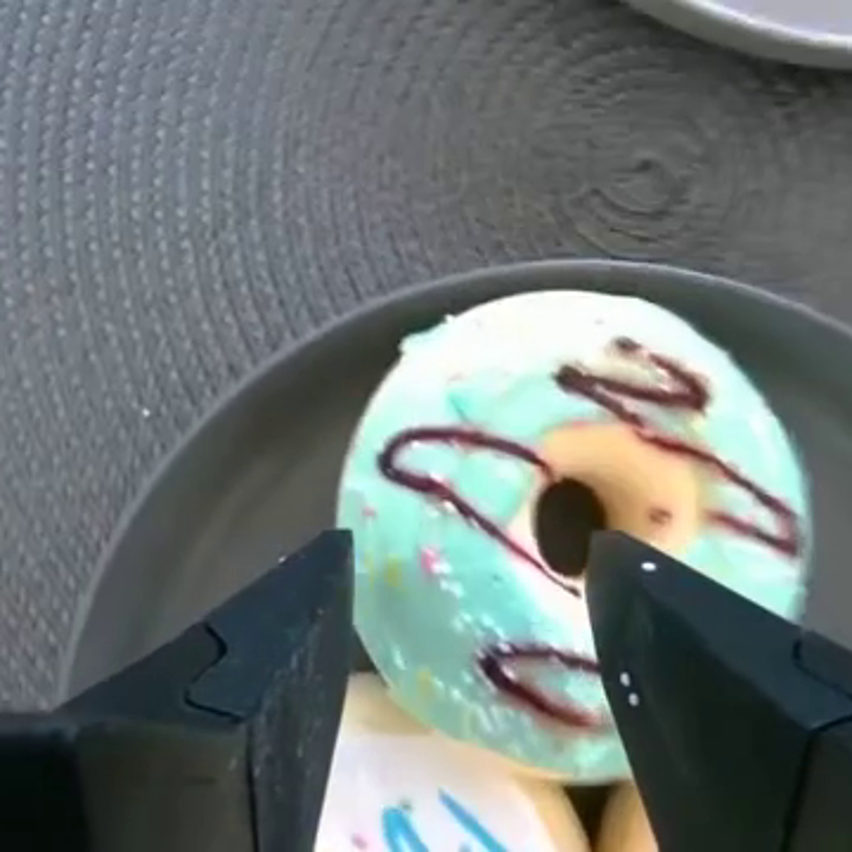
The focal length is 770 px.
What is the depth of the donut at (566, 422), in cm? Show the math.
Actual size ≈ 8.0 cm
Edge pixels: (385, 681), (728, 357)
Apparent size = √((728 - 385)² + (681 - 357)²) = 472 px
Distance = focal length × actual size / apparent size = 770 × 8.0 / 472 = 13.1 cm
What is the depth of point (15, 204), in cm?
17.2
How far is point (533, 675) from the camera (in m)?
0.12
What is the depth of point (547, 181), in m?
0.17
